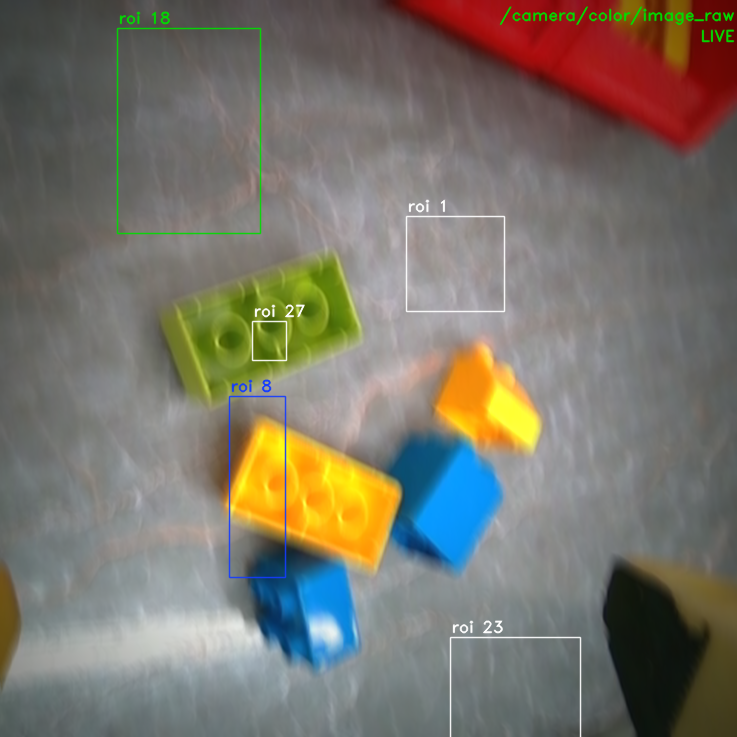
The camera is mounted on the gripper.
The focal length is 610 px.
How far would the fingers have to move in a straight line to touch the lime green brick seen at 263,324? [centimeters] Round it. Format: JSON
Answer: {"result_cm": 13}
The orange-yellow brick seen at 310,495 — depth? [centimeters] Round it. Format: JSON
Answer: {"result_cm": 21}
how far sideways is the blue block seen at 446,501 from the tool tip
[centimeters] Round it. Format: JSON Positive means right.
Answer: {"right_cm": 5}
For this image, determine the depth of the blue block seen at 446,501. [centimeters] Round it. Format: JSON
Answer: {"result_cm": 23}
